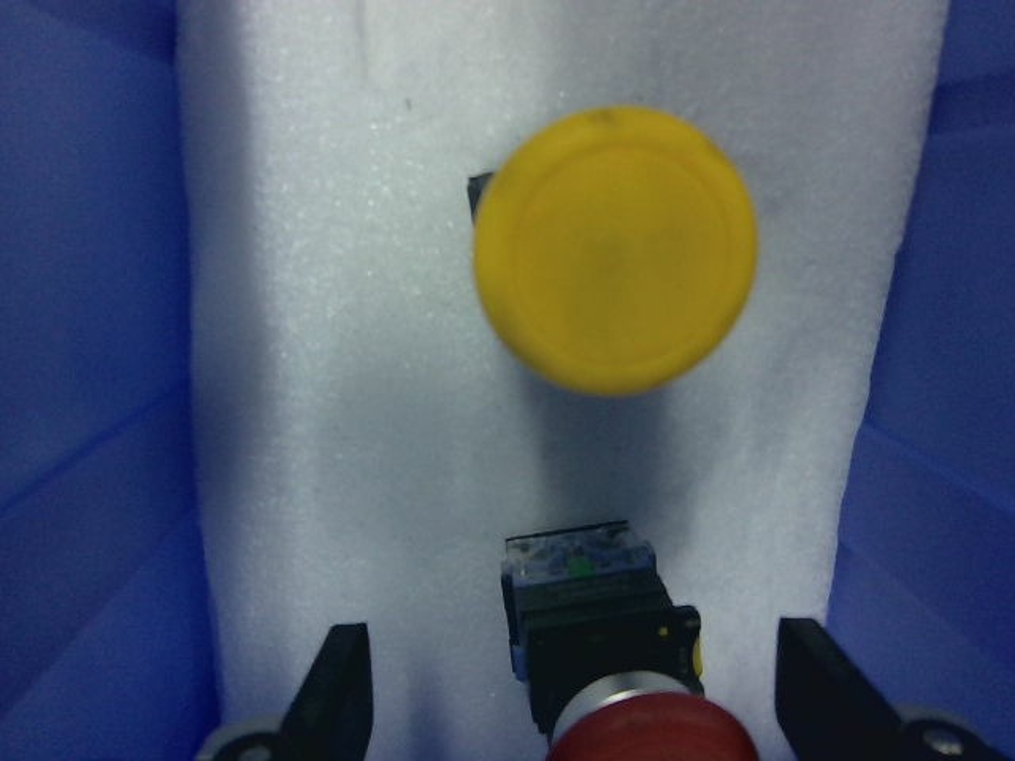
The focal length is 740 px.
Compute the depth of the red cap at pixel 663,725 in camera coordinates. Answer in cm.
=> 11.5 cm.
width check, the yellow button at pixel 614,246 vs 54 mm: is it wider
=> no
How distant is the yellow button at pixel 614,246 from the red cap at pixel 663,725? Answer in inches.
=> Looks like 3.0 in.
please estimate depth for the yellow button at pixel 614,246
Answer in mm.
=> The depth is 94 mm.
